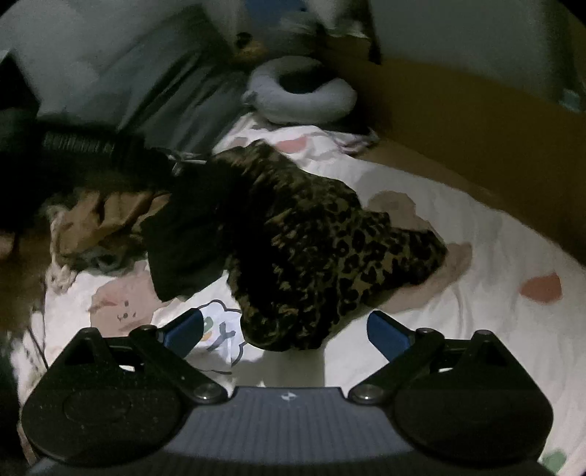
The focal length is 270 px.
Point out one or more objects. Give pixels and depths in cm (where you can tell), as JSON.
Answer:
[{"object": "leopard-print garment", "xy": [322, 234]}, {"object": "grey neck pillow", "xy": [300, 92], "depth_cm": 62.6}, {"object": "white patterned bed sheet", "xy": [488, 296], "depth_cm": 27.6}]

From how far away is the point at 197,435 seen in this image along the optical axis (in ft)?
0.141

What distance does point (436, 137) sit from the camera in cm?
51.4

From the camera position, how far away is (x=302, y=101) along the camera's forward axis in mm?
588

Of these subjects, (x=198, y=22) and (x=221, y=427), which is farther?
(x=198, y=22)

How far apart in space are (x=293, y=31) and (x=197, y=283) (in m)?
0.696

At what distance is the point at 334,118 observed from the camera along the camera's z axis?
610 mm

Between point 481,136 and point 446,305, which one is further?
point 481,136

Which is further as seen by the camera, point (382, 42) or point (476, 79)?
point (382, 42)

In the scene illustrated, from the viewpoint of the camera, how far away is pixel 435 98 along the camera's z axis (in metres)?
0.458

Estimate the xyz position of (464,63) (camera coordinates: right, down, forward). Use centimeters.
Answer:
(34.7, -37.5, 36.8)

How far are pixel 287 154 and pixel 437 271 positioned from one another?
0.392m

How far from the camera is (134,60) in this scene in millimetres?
551

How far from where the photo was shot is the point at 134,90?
1.866 feet

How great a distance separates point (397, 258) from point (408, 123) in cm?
44.6

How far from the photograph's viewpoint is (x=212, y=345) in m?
0.317

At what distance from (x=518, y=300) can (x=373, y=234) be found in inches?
8.52

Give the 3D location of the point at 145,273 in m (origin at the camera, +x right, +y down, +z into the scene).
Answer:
(-0.257, 0.038, 0.451)
